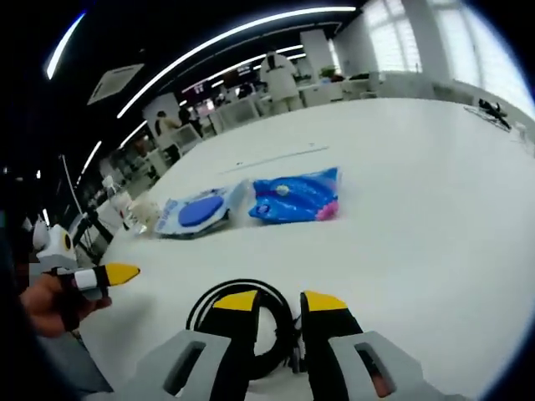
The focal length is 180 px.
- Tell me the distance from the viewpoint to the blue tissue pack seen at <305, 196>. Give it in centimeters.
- 24.8 cm
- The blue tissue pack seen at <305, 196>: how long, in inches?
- 4.8 in
